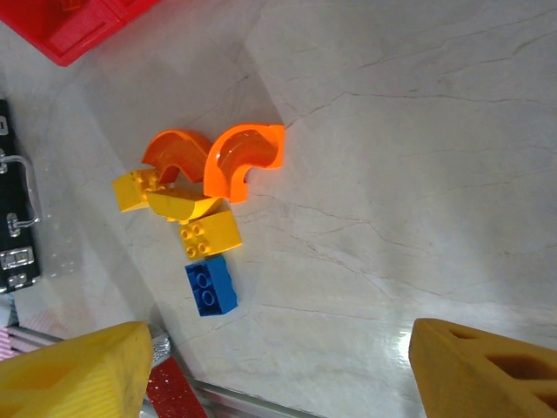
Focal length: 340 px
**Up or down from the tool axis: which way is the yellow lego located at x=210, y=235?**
down

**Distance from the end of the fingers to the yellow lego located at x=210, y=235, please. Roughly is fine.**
roughly 204 mm

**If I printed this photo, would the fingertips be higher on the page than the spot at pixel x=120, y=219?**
no

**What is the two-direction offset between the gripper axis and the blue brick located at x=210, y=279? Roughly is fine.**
left 58 mm; down 112 mm

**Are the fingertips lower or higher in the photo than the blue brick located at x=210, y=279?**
lower

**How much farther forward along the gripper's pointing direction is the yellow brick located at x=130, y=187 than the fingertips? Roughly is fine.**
roughly 226 mm

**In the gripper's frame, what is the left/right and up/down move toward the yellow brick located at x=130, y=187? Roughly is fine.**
left 137 mm; down 49 mm

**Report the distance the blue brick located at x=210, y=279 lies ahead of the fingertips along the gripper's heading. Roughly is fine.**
roughly 172 mm

